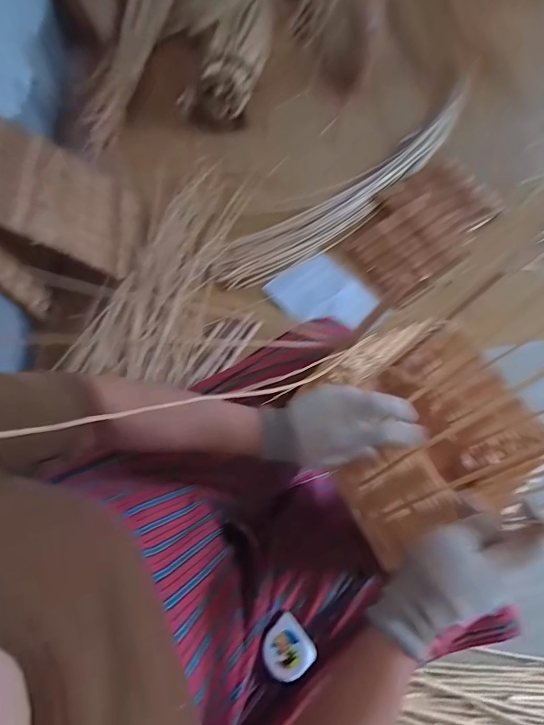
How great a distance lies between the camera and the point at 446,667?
2.267 ft

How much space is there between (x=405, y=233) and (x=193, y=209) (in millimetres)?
638

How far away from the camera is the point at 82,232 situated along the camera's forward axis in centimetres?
92.3

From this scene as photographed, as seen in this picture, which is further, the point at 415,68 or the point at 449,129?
the point at 415,68

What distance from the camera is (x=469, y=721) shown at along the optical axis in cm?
64.4

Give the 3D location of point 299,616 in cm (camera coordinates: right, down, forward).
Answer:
(3.4, 30.8, 43.3)

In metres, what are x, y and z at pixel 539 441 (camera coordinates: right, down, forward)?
(0.424, 0.126, 0.567)

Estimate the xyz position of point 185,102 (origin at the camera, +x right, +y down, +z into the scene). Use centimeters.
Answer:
(-29.1, -87.5, 120.1)

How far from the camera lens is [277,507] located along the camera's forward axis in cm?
59.3

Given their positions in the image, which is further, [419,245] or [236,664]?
[419,245]

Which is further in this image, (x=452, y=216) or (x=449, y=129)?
(x=449, y=129)

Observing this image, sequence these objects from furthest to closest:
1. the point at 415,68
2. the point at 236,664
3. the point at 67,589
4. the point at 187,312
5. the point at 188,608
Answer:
the point at 415,68 → the point at 187,312 → the point at 236,664 → the point at 188,608 → the point at 67,589

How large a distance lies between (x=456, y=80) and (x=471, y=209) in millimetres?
788

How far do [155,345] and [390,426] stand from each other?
0.723 metres

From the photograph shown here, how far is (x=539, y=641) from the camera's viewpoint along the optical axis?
0.721m

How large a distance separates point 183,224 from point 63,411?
0.877 metres

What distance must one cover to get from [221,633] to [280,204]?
1095 millimetres

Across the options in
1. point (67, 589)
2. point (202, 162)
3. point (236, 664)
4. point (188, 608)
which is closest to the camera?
point (67, 589)

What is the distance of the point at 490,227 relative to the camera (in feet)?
3.596

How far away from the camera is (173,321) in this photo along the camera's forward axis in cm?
97.4

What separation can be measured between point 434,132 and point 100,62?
1.219 meters

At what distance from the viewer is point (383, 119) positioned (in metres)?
1.376

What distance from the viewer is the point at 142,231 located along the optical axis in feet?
3.974
